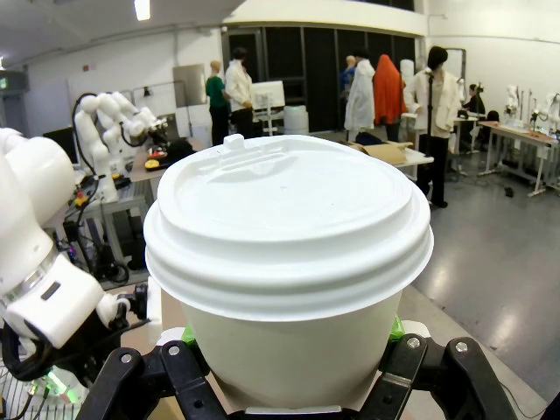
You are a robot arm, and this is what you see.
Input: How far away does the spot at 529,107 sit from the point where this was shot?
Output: 386.8 cm
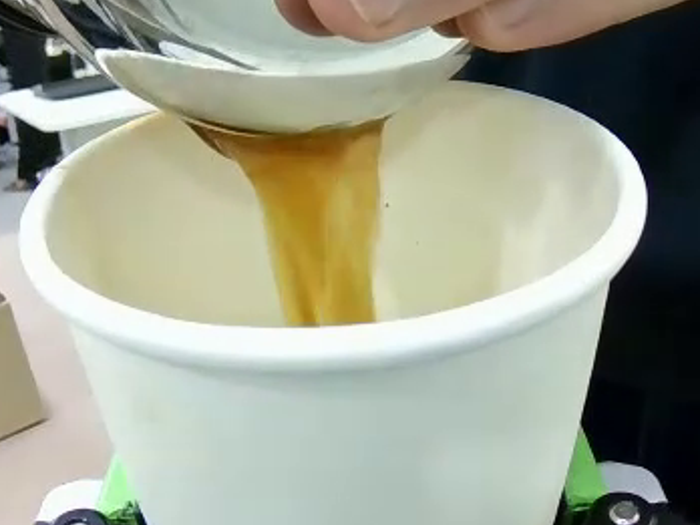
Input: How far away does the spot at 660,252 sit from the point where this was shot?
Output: 30.9 cm
